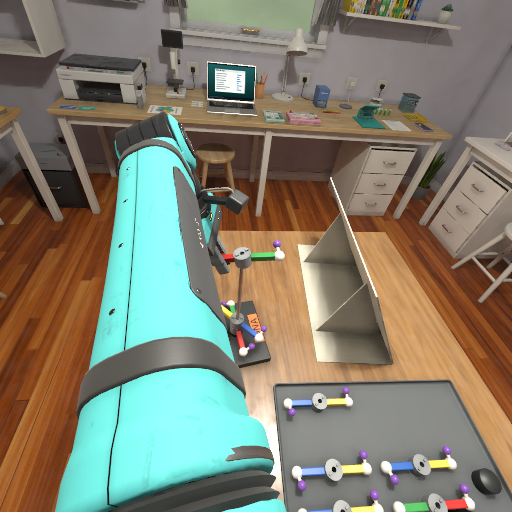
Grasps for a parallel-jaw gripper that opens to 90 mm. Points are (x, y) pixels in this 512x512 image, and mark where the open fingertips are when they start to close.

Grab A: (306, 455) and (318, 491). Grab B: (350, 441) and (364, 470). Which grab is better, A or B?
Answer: A

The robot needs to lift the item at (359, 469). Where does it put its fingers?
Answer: [[326, 454], [336, 490]]

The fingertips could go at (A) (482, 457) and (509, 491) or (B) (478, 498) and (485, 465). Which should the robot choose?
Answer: B

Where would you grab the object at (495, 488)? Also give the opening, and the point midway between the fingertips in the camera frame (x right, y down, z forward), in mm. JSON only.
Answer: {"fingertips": [[472, 463], [495, 503]], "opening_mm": 61, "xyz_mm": [433, 431, 533]}

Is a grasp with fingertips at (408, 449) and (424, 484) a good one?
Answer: Yes

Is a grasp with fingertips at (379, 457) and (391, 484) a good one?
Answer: No

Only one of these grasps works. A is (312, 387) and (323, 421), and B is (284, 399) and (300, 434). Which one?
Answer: A

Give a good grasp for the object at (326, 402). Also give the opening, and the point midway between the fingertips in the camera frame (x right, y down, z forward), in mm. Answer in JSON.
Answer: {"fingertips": [[313, 391], [322, 417]], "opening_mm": 54, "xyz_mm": [133, 318, 602]}

